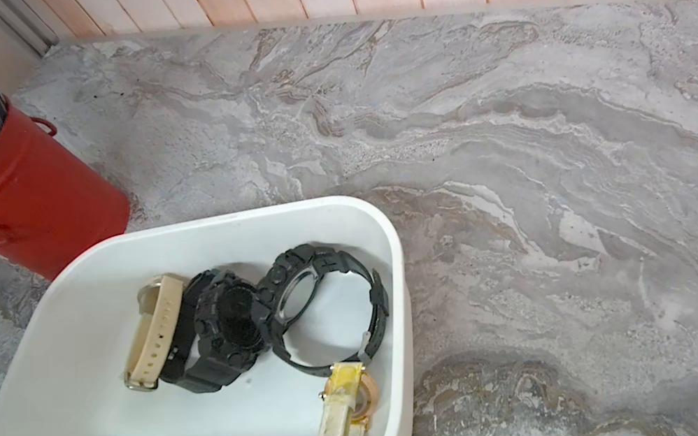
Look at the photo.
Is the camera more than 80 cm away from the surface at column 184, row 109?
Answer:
no
